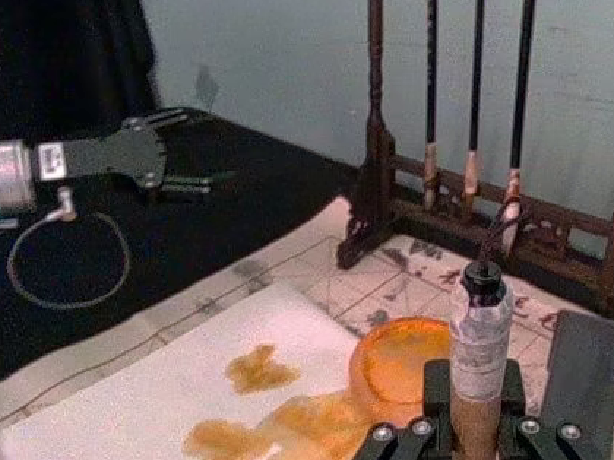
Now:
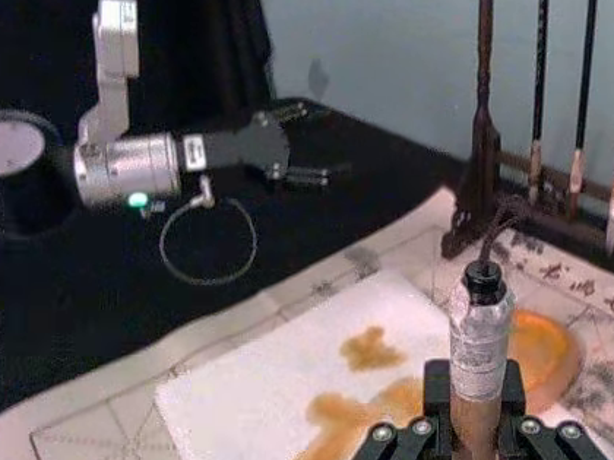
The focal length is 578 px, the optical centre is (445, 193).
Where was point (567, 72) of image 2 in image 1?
[461, 76]
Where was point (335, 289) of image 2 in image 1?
[221, 307]
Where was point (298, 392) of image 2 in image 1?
[177, 421]
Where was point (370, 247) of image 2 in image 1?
[260, 261]
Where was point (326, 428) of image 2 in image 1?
[207, 459]
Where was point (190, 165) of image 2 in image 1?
[46, 175]
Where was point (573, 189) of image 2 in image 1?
[469, 192]
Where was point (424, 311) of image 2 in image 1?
[319, 325]
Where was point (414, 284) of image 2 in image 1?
[308, 297]
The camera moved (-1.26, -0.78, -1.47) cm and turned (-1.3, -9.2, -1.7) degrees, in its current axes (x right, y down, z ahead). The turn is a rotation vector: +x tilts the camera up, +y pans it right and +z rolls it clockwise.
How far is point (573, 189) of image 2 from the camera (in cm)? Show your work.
Same point in image 1: (469, 192)
Lens distortion: small
Without the rotation = (469, 192) rotated by (1.3, 9.2, 1.7) degrees = (564, 181)
Parallax in x = 564 - 573 = -9 px, too small to triangulate
Depth by eye: about 49.6 cm
